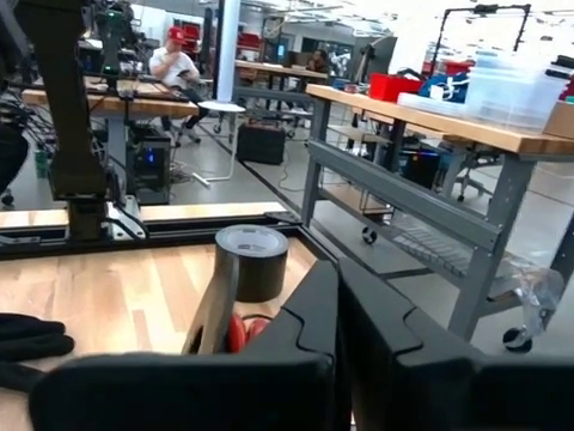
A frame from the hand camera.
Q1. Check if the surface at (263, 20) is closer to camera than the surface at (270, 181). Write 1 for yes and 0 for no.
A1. 0

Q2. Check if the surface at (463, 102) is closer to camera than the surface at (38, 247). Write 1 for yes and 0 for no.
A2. 0

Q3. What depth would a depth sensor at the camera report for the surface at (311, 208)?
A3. about 2.24 m

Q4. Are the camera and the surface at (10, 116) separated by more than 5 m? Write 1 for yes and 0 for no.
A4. 0

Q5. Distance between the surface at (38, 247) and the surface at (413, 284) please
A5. about 2.00 m

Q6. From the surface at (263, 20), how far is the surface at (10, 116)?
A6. about 3.82 m

